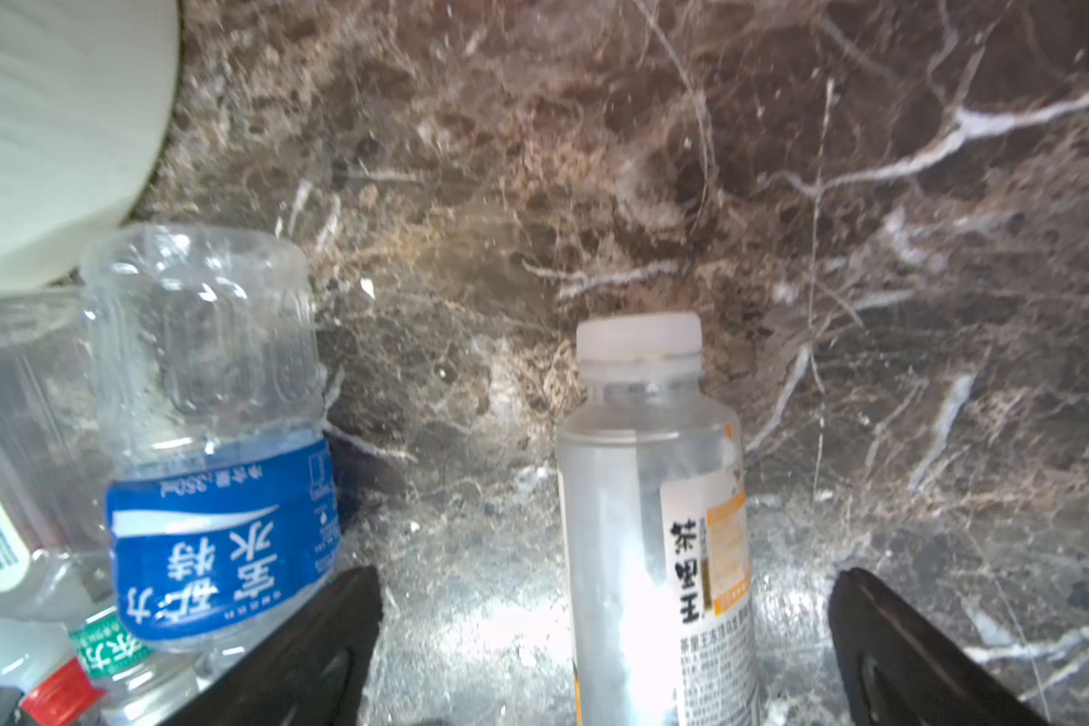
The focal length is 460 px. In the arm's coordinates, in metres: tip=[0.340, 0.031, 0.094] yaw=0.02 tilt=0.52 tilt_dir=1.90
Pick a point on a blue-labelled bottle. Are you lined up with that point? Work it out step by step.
Blue-labelled bottle: pixel (208, 372)
Spot straight below the gripper: (623, 531)
Gap right in the picture ≈ -0.136 m
Gap up in the picture ≈ 0.039 m
Picture right, in the arm's axes = (cos(yaw), sin(yaw)) = (cos(0.02), sin(0.02)) = (1.000, 0.020)
Picture up, in the arm's axes = (-sin(yaw), cos(yaw)) = (-0.020, 1.000)
Move = gap right × picture right + gap up × picture up = -0.136 × (1.000, 0.020) + 0.039 × (-0.020, 1.000) = (-0.137, 0.036) m
New position = tip + move = (0.340, 0.031) + (-0.137, 0.036) = (0.203, 0.067) m
Distance to move = √((-0.137)² + 0.036²) = 0.142 m
Lined up (within 0.02 m)? 0.142 ≥ 0.02, so no
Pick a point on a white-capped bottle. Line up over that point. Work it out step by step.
White-capped bottle: pixel (650, 450)
Spot straight below the gripper: (623, 531)
Gap right in the picture ≈ 0.007 m
Gap up in the picture ≈ 0.021 m
Picture right, in the arm's axes = (cos(yaw), sin(yaw)) = (cos(0.02), sin(0.02)) = (1.000, 0.020)
Picture up, in the arm's axes = (-sin(yaw), cos(yaw)) = (-0.020, 1.000)
Move = gap right × picture right + gap up × picture up = 0.007 × (1.000, 0.020) + 0.021 × (-0.020, 1.000) = (0.007, 0.021) m
New position = tip + move = (0.340, 0.031) + (0.007, 0.021) = (0.347, 0.052) m
Distance to move = √(0.007² + 0.021²) = 0.022 m
Lined up before moving (within 0.02 m)? 0.022 ≥ 0.02, so no
